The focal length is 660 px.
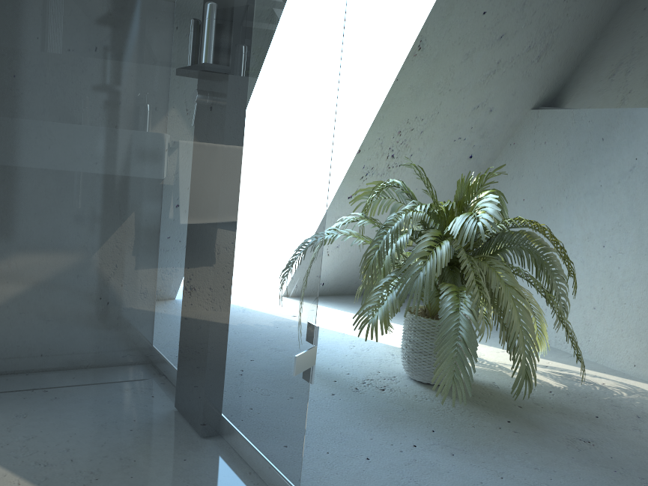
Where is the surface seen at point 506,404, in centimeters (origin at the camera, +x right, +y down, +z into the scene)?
(69, 61, 251)

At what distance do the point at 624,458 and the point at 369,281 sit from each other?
1027 millimetres

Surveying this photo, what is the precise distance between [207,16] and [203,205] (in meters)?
0.28

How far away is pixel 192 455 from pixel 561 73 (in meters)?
3.04

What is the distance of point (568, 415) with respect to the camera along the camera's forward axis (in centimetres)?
244

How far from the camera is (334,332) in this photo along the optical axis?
131 inches

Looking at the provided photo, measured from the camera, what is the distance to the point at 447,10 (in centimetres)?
292

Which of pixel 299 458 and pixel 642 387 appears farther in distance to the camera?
pixel 642 387

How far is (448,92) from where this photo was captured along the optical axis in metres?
3.29

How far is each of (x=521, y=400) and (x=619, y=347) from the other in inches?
32.9

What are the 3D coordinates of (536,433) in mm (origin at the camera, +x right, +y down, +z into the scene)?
(718, 647, 2236)

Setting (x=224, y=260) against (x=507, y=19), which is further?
(x=507, y=19)

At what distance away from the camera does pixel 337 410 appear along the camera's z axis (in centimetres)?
228

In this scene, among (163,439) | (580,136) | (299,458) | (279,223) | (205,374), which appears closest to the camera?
(163,439)

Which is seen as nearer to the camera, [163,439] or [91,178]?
[91,178]

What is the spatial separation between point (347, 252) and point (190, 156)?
2.98 meters

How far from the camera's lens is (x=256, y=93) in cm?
115

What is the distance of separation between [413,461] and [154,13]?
149 cm

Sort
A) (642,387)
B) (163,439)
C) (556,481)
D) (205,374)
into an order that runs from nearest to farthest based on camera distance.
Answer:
(163,439) < (205,374) < (556,481) < (642,387)

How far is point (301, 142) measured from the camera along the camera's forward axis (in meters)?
1.33

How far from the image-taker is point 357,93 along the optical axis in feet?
11.1

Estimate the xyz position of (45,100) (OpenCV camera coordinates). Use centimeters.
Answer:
(-31, -16, 75)

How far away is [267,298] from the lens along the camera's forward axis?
129cm
